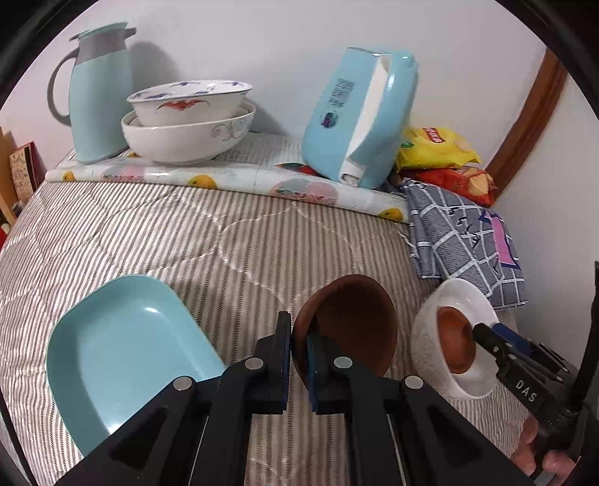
Prompt: Tell me the distance from the viewpoint to the striped bed cover at (187,232). Tell me briefly.
Response: Close to 22.2cm.

Prompt: How far does the camera sit from the pale blue plate at (124,355)? Tell me briefly.
Response: About 13.1cm.

Prompt: How far from the camera would you say the brown clay bowl at (348,325) is? Tell me briefly.
Response: Around 13.4cm.

Prompt: How much farther from the viewer is the spot at pixel (262,101) than the spot at pixel (137,185)? Answer in a sentence.
Response: My estimate is 9.5cm.

Prompt: Report the depth value at the spot at pixel (298,276). Tell me briefly.
Response: Roughly 22.3cm.

